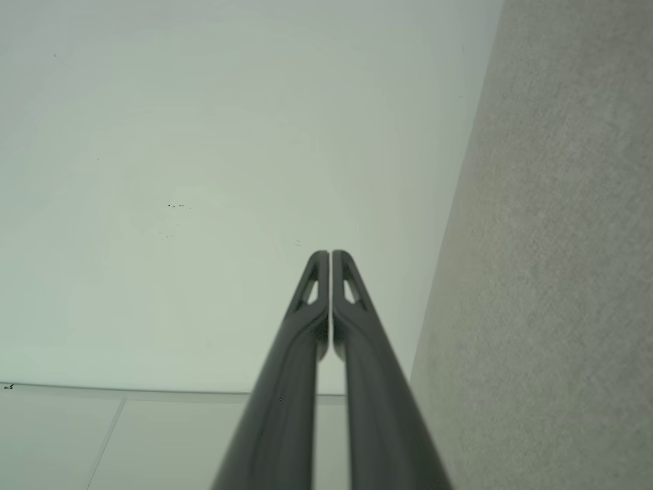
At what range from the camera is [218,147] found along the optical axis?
2.004ft

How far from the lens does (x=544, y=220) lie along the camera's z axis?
21.7 centimetres

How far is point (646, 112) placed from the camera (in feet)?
0.47

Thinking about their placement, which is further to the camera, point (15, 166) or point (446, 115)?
point (15, 166)

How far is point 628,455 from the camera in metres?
0.16

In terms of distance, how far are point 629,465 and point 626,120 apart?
16.9 centimetres

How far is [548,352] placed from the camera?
214 millimetres

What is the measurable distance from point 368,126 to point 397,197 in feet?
0.50

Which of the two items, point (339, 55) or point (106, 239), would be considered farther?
point (106, 239)

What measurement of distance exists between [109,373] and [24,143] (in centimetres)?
74.6

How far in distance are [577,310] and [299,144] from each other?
506mm

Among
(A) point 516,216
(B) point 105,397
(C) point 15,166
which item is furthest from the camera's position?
(B) point 105,397

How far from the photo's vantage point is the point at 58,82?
552 millimetres

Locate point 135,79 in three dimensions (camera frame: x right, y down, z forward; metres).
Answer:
(-0.321, -0.277, 0.547)

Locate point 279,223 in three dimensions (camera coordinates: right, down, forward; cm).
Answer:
(-9.8, -4.6, 70.3)

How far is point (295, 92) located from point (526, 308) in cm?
47.4

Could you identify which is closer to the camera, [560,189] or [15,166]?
[560,189]

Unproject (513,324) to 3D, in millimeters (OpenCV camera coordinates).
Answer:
(144, 61, 254)

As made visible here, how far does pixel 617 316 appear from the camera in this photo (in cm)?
16.2

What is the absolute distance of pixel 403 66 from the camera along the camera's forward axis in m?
0.52

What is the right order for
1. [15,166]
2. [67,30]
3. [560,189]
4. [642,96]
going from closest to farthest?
[642,96], [560,189], [67,30], [15,166]

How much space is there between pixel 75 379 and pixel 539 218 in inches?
53.07

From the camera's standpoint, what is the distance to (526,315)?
0.24 metres
